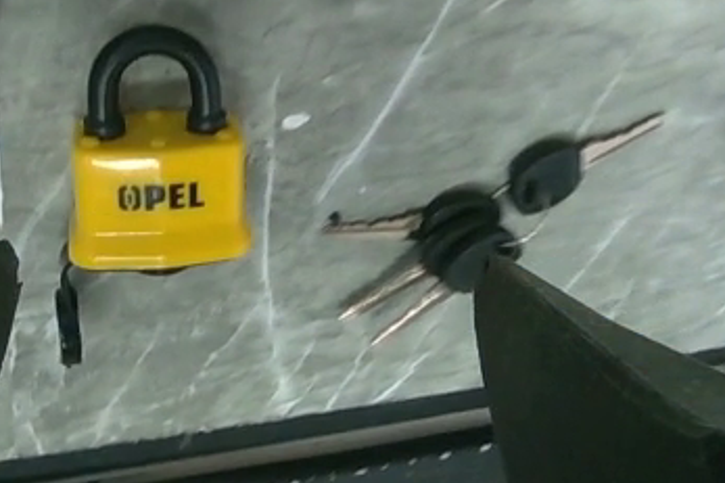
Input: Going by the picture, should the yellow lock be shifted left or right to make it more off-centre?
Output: left
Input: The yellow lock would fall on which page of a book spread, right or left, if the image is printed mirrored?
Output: right
